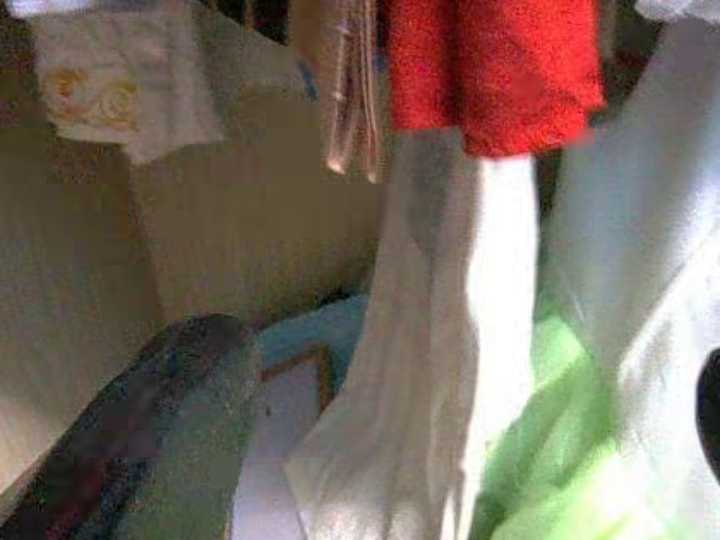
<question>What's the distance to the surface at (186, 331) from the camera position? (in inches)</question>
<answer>3.6</answer>
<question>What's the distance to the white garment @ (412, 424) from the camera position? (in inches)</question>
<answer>18.4</answer>
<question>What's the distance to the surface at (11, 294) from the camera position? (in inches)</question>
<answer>19.7</answer>
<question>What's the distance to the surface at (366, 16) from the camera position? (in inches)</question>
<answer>6.5</answer>
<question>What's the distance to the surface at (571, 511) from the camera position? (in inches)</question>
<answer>13.4</answer>
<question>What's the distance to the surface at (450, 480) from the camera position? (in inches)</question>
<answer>14.7</answer>
